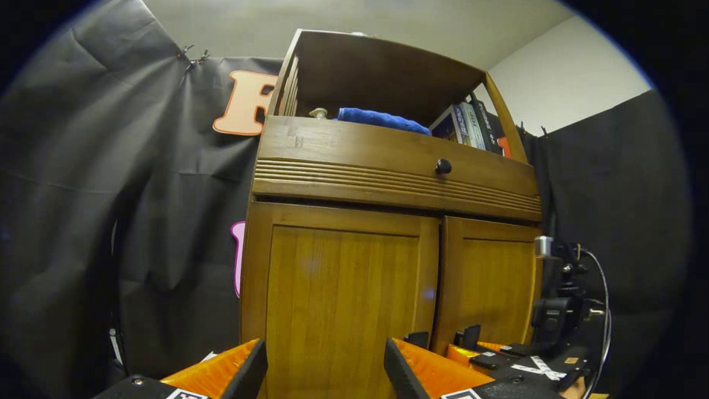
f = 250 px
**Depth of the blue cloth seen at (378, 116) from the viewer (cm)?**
About 41.9 centimeters.

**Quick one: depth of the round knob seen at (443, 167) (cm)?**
About 35.9 centimeters.

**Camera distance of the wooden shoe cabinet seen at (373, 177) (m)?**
About 0.349 meters.

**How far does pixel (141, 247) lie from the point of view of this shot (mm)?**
About 430 millimeters.

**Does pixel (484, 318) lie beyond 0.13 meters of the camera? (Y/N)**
Y.

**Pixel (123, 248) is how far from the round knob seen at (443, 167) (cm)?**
About 71.1 centimeters.

